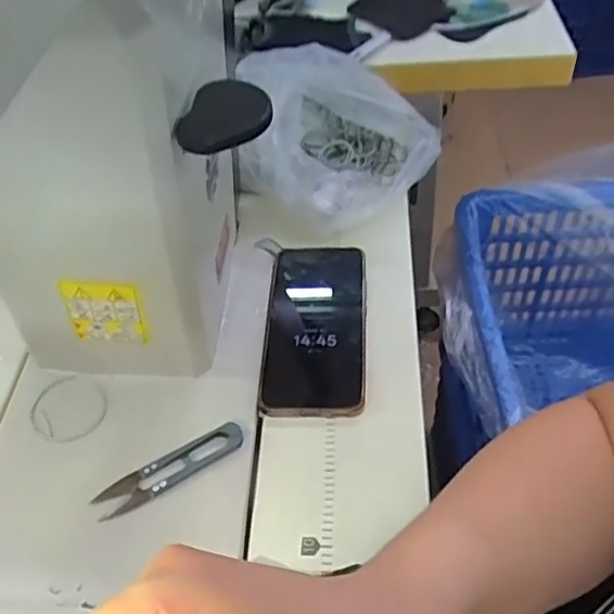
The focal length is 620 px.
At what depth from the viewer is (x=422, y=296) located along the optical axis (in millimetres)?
1338

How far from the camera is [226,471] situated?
41.0cm

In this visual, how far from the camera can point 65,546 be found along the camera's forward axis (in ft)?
1.24

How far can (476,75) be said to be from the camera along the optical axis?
0.71 m

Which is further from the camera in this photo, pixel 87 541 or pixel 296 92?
pixel 296 92

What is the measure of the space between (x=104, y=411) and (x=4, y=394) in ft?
0.25

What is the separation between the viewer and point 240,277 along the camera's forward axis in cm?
51.6

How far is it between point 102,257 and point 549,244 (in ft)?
2.33

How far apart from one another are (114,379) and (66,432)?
5.0cm

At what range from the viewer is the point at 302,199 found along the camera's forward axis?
0.53 meters

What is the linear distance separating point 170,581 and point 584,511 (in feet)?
0.67

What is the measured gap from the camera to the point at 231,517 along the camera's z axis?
38.9 centimetres

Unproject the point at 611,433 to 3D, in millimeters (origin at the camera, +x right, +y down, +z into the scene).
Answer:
(160, 67, 325)

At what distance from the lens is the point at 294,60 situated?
56.3 centimetres

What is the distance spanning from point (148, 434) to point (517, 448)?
0.807 feet

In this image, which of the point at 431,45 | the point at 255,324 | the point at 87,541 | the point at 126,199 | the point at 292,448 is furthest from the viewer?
the point at 431,45

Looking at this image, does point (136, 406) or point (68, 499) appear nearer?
point (68, 499)

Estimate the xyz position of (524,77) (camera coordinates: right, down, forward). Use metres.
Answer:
(0.250, -0.264, 0.709)

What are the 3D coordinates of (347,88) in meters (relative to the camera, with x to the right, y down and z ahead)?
(0.036, -0.193, 0.544)

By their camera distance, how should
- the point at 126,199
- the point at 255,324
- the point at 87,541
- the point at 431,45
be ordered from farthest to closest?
the point at 431,45 → the point at 255,324 → the point at 87,541 → the point at 126,199

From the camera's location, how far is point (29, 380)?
452 mm

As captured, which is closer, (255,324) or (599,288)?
(255,324)

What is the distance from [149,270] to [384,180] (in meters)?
0.30
